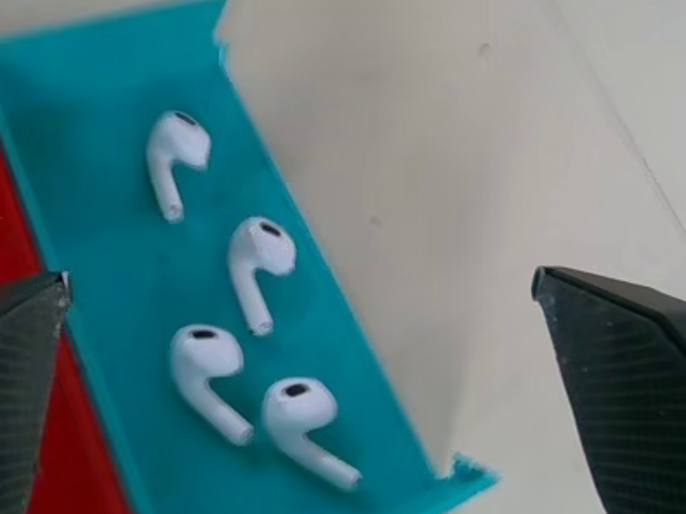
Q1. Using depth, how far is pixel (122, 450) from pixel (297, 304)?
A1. 8 centimeters.

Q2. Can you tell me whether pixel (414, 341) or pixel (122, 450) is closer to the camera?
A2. Pixel (122, 450).

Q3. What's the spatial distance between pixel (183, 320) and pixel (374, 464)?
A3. 7 centimeters.

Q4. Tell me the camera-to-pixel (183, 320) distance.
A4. 21 centimeters.

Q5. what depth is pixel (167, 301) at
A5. 21 centimeters.

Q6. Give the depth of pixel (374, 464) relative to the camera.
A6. 20 centimeters.

